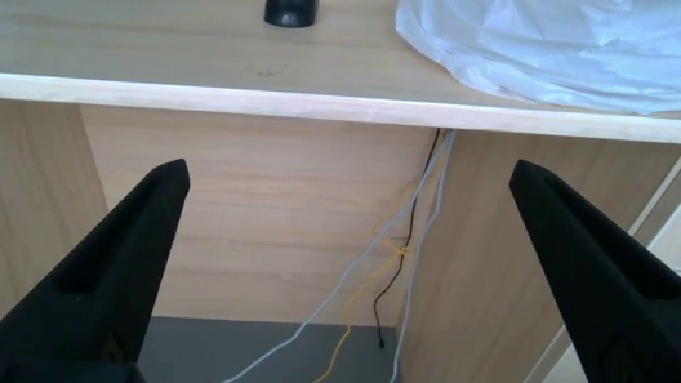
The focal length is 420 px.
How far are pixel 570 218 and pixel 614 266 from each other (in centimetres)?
1.7

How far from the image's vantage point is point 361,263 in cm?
106.4

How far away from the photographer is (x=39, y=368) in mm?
62

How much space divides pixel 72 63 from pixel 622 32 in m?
0.37

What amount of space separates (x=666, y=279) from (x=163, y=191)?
0.12m

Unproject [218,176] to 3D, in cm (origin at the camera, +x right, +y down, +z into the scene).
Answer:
(-26.5, -3.3, 90.9)

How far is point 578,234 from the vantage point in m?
0.10

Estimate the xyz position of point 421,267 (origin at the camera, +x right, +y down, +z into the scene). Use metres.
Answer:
(0.186, 0.178, 0.990)

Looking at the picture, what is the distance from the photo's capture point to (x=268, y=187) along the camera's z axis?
932mm

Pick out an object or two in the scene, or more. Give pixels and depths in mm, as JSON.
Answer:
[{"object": "black computer mouse", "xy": [290, 4], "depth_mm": 406}]

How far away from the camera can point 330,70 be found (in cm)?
32.6

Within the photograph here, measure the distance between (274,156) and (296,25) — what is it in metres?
0.49

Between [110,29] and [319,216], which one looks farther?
[319,216]

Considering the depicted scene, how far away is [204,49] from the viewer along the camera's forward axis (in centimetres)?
34.0

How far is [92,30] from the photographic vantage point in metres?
0.36

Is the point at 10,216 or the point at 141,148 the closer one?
the point at 10,216

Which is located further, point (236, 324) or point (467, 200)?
point (236, 324)

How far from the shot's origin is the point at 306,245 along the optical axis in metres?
1.05
